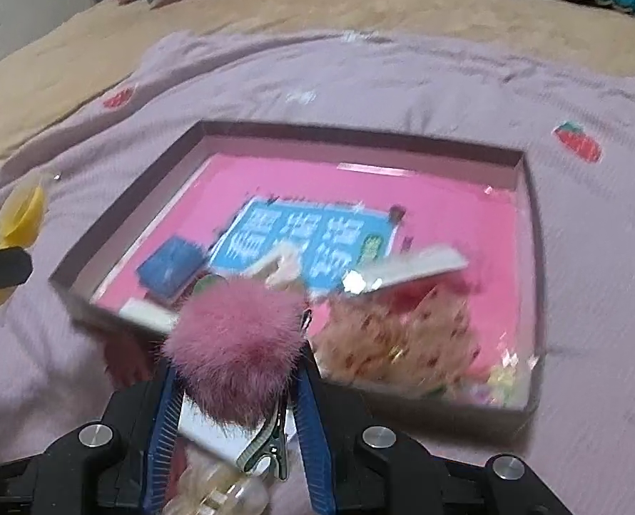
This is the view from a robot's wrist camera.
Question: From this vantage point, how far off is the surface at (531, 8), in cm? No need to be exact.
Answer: About 77 centimeters from the camera.

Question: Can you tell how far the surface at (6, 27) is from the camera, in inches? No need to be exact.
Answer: I'd estimate 67 inches.

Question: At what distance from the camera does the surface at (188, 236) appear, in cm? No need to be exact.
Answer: The surface at (188, 236) sits about 33 centimeters away.

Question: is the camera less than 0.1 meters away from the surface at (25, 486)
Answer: yep

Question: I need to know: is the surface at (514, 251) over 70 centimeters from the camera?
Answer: nope

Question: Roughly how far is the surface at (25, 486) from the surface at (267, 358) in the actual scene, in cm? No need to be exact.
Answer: About 6 centimeters, straight-line.

